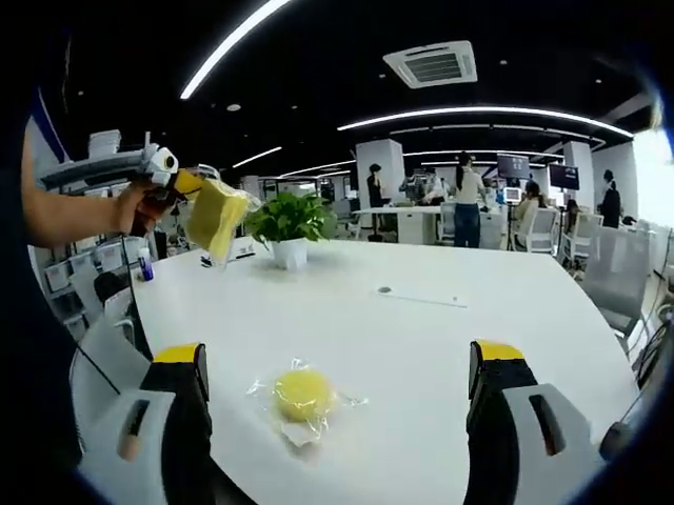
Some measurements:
Comparing the round yellow block at (302,395) with the white table at (441,337), the object at greater depth is the white table.
Between the bagged yellow block at (216,216) and the potted green plant at (286,219), the one more in the foreground is the bagged yellow block.
From the camera's viewpoint, the closer of pixel (501,160) and the small round port at (384,290) is the small round port at (384,290).
